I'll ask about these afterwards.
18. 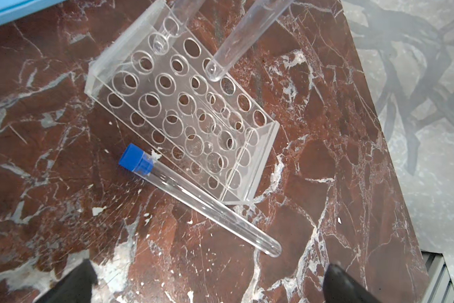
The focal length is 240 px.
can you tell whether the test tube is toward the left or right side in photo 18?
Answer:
left
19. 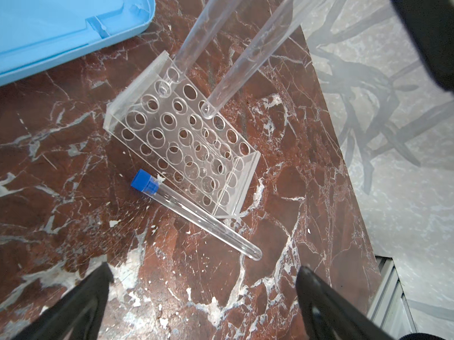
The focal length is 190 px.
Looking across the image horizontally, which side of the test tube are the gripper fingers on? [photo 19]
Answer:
right
